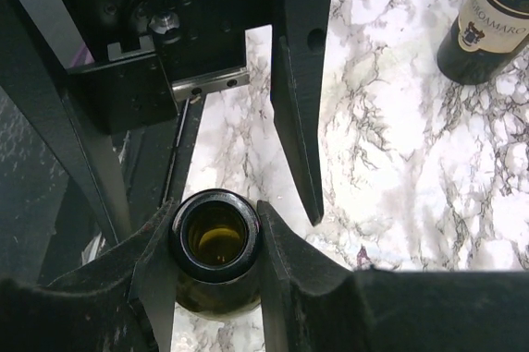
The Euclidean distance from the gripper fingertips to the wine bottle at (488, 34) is 36.3cm.
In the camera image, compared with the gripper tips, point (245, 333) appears lower.
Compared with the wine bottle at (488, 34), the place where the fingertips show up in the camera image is lower.
